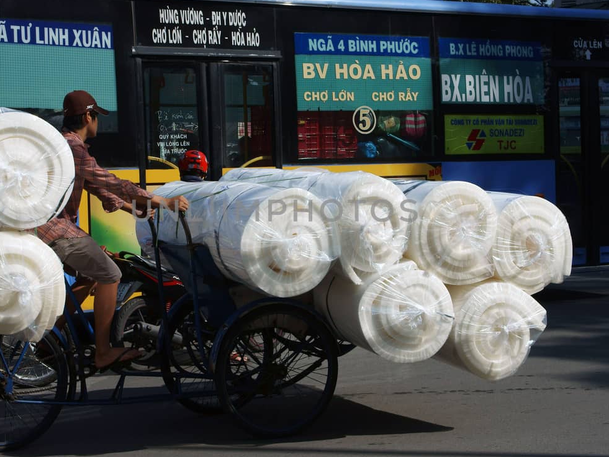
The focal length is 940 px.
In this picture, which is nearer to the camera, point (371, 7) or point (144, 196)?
point (144, 196)

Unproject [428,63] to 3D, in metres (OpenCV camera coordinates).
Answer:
(1.22, -1.64, 9.28)

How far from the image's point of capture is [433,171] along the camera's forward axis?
925 centimetres

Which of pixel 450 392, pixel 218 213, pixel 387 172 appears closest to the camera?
pixel 218 213

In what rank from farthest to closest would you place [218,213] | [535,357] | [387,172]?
[387,172] > [535,357] > [218,213]

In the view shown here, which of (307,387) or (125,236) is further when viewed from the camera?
(125,236)

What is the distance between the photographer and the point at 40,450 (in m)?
5.14

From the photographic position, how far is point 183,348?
18.3ft

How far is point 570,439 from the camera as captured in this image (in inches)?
205

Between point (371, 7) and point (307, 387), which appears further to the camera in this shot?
point (371, 7)

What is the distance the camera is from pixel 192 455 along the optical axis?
5015mm

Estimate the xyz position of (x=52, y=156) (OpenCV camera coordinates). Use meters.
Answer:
(-1.25, -0.36, 4.60)

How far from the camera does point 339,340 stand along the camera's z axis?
557 centimetres

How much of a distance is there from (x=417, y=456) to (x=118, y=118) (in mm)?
4197

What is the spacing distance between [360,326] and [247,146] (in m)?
3.72

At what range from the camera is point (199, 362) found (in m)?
5.46

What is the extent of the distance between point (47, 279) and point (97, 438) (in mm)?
1284

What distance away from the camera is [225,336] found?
5.08m

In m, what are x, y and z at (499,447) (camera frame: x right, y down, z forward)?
(1.04, 1.17, 5.07)

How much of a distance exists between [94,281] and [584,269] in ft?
21.3

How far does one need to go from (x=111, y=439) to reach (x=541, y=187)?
6.09 meters

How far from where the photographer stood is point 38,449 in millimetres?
5153

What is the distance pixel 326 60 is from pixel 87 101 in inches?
148
